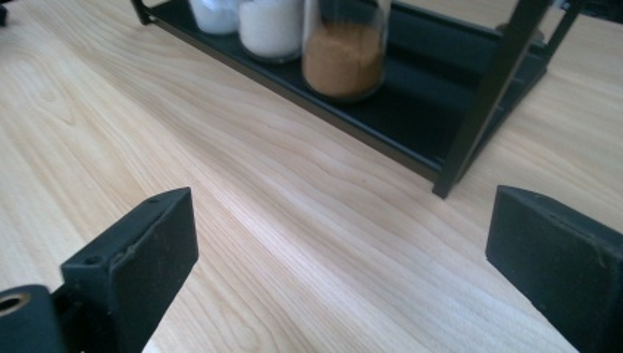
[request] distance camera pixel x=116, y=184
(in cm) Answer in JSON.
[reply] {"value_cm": 22.7}
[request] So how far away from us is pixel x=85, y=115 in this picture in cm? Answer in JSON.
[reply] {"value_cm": 27.8}
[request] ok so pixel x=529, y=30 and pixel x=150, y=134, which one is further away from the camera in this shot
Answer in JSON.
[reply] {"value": "pixel x=150, y=134"}
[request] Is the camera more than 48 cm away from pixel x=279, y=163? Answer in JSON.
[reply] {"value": false}
